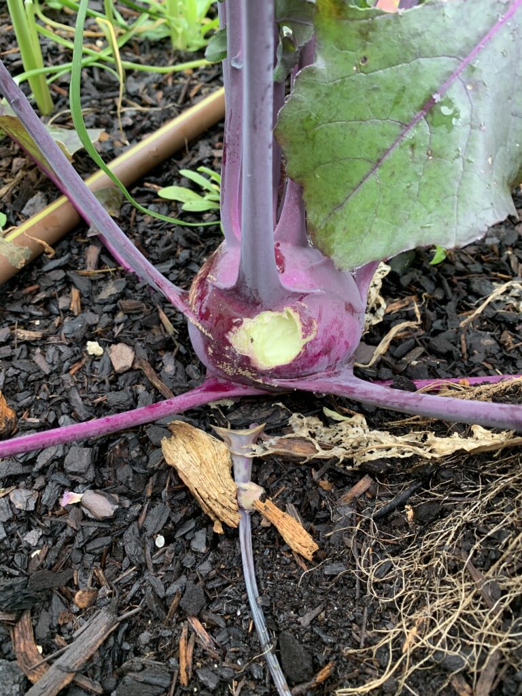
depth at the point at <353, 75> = 36 cm
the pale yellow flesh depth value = 40 cm
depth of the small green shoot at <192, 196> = 53 cm
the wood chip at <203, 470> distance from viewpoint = 41 cm
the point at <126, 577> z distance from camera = 40 cm
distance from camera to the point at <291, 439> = 42 cm
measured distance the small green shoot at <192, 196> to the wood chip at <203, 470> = 18 cm
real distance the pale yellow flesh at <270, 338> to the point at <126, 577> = 12 cm
